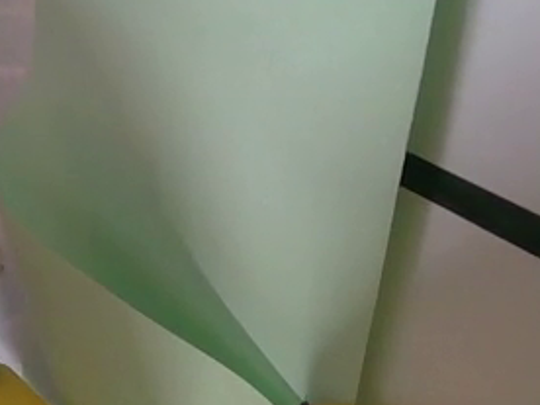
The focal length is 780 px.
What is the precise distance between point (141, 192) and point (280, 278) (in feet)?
0.109

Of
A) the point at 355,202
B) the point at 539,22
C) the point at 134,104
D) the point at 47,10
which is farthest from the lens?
the point at 47,10

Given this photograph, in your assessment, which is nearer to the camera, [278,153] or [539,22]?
[539,22]

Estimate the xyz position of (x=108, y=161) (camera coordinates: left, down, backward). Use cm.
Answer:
(2.7, -0.7, -12.9)

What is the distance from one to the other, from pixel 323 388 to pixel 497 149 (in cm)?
4.0

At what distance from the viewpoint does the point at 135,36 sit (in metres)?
0.119

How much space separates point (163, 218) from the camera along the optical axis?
119mm

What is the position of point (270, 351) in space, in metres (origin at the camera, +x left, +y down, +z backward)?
(0.000, 0.020, -0.105)

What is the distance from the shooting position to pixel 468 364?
8.3 cm

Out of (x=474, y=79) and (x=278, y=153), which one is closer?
(x=474, y=79)

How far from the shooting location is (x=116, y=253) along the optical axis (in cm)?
13.2

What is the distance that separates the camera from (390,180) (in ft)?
0.283

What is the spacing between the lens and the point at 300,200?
0.096 m

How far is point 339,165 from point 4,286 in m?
0.120

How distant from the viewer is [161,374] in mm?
128

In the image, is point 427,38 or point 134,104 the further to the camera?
point 134,104

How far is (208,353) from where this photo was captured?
11.6cm

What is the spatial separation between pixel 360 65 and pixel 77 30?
67 millimetres

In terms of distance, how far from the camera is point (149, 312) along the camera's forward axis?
0.417 ft

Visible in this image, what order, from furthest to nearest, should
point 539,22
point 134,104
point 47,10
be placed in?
point 47,10
point 134,104
point 539,22

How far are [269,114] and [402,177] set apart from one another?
0.070 ft

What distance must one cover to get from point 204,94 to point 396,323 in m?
0.041

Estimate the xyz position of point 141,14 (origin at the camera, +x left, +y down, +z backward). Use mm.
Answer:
(19, -29, -117)
